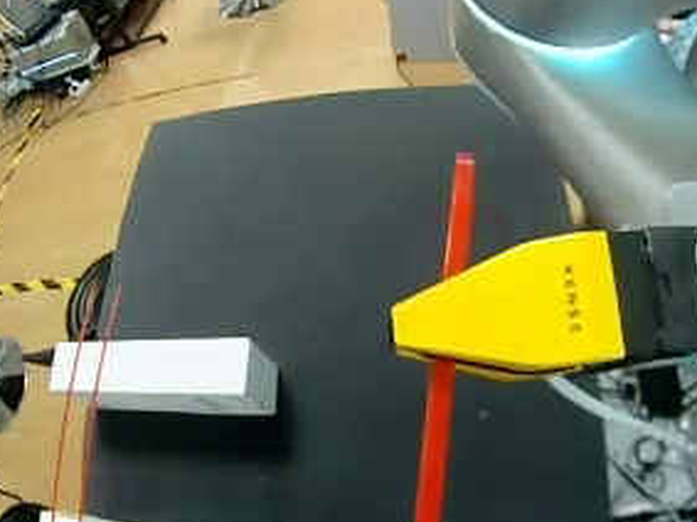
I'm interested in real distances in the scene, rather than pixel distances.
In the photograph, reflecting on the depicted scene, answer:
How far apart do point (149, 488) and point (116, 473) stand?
0.057 meters

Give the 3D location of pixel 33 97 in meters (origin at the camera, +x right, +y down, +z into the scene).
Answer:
(-1.808, -0.985, 2.480)

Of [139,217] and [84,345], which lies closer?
[84,345]

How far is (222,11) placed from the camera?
7.896ft

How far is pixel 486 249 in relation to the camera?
2.231 feet

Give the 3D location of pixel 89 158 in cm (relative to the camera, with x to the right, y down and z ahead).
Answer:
(-114.9, -48.1, 208.6)

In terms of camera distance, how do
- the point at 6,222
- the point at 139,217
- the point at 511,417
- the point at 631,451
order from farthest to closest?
the point at 6,222
the point at 631,451
the point at 139,217
the point at 511,417

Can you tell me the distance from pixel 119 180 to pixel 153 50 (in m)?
0.867

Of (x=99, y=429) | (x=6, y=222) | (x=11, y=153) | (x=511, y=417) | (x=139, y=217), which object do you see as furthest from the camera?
(x=11, y=153)

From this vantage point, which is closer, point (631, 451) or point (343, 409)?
point (343, 409)

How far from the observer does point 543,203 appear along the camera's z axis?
701 millimetres

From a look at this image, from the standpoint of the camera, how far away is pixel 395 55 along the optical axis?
1.976 m

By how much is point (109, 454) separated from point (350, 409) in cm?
34.7

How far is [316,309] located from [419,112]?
365 mm

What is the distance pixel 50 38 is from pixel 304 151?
2.228 m

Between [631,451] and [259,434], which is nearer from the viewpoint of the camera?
[259,434]

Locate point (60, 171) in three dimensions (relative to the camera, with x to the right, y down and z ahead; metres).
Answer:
(-1.315, -0.447, 2.098)

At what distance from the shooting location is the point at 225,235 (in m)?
0.757

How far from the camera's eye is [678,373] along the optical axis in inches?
44.42

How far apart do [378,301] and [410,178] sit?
0.199 m

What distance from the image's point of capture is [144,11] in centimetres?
259.1

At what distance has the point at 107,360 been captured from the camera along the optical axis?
57.1 centimetres

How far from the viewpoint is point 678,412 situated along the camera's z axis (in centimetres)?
108.4
